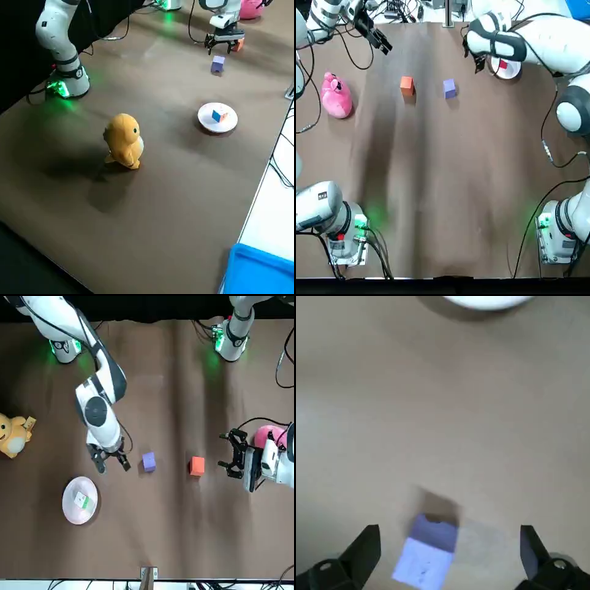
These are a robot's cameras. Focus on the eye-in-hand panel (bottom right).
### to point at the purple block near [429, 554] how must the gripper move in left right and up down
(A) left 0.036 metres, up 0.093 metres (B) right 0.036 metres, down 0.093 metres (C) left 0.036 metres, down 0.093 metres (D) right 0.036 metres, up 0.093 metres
C

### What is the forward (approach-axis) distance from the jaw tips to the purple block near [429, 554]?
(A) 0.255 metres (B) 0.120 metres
B

